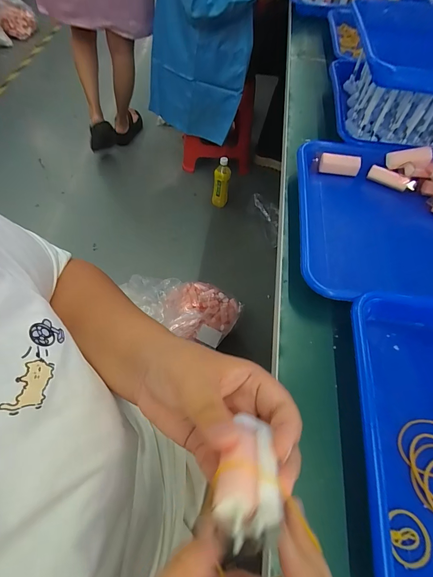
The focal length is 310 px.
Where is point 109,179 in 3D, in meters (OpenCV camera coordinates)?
(-0.579, -0.572, 1.724)

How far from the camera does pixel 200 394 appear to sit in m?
0.20

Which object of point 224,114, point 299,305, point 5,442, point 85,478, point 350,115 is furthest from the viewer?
point 224,114

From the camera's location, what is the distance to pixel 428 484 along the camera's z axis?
0.22 m

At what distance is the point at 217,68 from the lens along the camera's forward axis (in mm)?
1226

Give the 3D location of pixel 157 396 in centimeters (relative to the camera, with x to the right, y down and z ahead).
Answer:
(-4.5, 8.3, 23.0)

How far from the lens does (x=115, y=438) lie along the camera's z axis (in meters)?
0.25

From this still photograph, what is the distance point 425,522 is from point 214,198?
1422 mm

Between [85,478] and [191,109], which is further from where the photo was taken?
[191,109]

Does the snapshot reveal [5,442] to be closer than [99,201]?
Yes

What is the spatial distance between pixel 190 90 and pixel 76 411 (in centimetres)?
141.3

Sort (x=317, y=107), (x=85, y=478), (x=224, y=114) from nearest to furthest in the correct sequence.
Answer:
(x=85, y=478), (x=317, y=107), (x=224, y=114)

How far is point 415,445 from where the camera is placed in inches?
9.41

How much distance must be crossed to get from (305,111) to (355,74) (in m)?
0.11

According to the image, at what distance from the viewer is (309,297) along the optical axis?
1.045ft

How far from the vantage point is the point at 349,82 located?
55.4cm

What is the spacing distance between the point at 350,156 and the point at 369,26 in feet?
0.76

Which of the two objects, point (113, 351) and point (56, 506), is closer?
point (56, 506)

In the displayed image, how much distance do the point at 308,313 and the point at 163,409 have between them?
0.547 ft

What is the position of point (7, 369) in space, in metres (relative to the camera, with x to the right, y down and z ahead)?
(-0.132, 0.052, 0.190)

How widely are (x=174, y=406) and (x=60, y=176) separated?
1821 millimetres

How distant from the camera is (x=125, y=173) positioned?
1.72 metres

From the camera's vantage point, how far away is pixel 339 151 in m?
0.43
